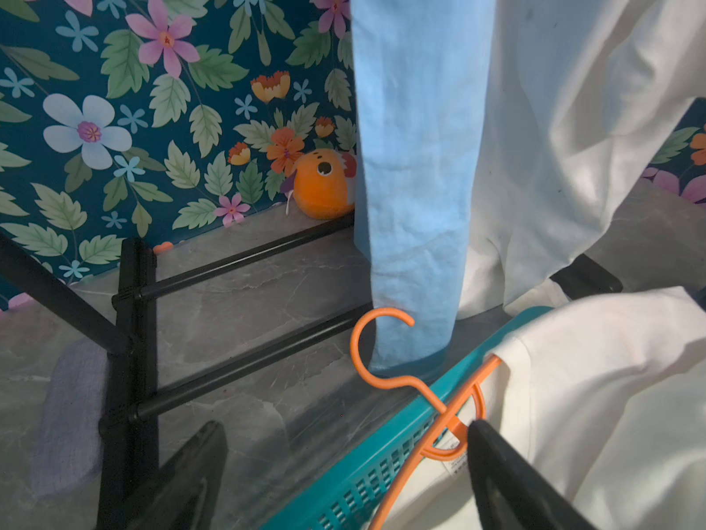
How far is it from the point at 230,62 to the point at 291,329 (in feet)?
1.135

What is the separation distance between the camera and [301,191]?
452mm

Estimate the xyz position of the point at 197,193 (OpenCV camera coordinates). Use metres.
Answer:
(-0.257, -0.110, 0.485)

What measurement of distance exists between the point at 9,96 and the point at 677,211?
942mm

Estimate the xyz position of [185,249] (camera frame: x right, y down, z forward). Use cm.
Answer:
(-27.5, -2.4, 48.3)

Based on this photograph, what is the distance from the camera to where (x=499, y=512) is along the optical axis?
6.8cm

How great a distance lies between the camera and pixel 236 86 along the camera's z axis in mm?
422

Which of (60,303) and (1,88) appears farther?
(1,88)

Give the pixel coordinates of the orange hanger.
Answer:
[403, 380]

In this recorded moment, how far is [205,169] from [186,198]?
0.182 feet

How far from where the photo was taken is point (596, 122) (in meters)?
0.200

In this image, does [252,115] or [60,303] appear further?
[252,115]

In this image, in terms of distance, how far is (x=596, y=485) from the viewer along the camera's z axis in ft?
0.603

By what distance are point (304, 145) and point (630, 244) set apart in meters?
0.546

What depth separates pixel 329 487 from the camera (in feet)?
0.567

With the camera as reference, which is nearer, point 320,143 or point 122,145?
point 122,145

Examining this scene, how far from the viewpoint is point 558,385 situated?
0.228m

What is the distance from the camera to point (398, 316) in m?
0.234
